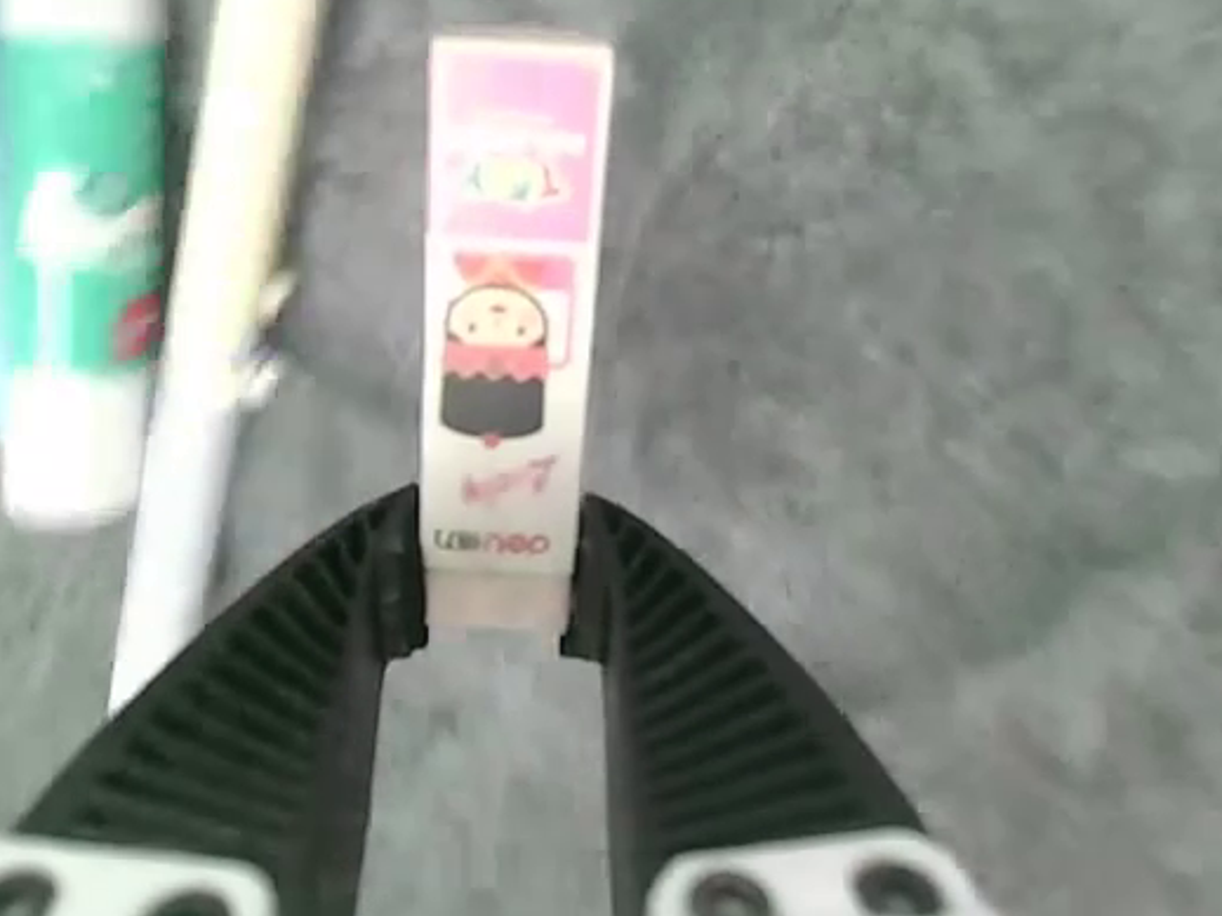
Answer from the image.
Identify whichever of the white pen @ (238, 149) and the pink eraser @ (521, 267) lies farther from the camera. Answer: That's the white pen.
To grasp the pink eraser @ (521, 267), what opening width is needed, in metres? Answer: Best guess: 0.019 m.
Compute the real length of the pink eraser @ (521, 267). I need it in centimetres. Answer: It's about 6.8 cm long.
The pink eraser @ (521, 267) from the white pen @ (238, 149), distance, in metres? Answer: Somewhere around 0.060 m.
